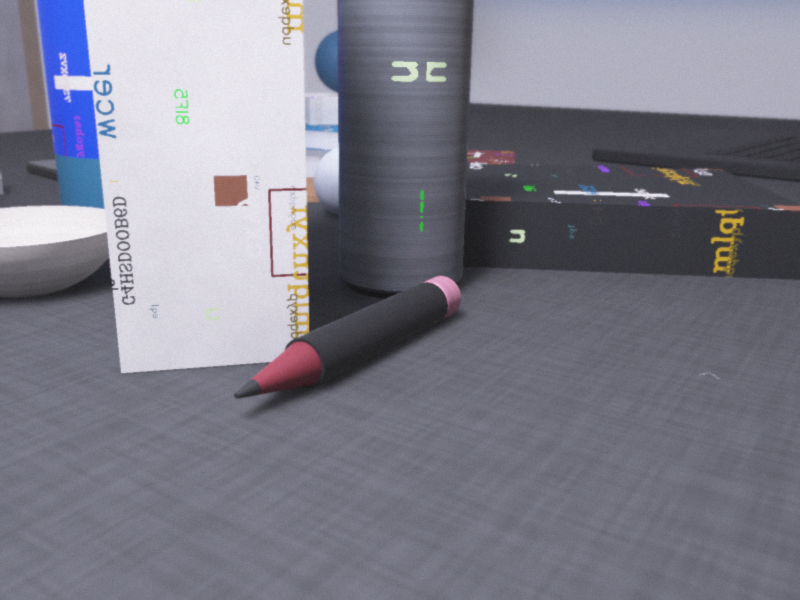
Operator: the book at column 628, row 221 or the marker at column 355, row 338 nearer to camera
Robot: The marker
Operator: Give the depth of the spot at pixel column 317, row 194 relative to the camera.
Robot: Approximately 45.9 cm
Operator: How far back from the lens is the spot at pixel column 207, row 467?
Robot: Approximately 18.3 cm
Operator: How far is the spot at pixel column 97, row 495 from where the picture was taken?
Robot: Approximately 17.0 cm
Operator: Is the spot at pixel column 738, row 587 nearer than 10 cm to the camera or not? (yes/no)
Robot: No
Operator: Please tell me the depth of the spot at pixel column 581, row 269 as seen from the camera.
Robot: Approximately 35.8 cm
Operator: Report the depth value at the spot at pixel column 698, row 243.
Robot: Approximately 35.0 cm
